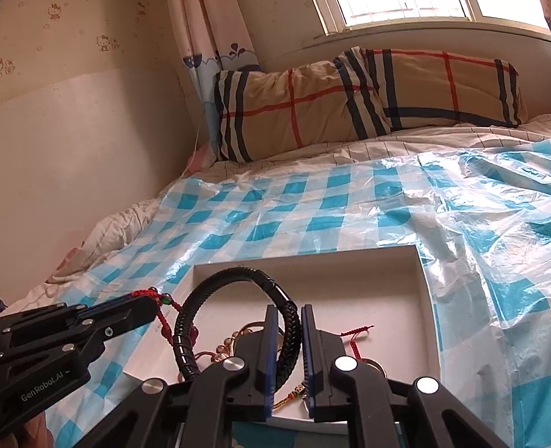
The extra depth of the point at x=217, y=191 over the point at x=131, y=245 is 14.8 cm.
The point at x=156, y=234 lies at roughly 66.1 cm from the camera.
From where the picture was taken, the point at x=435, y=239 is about 27.6 cm away.
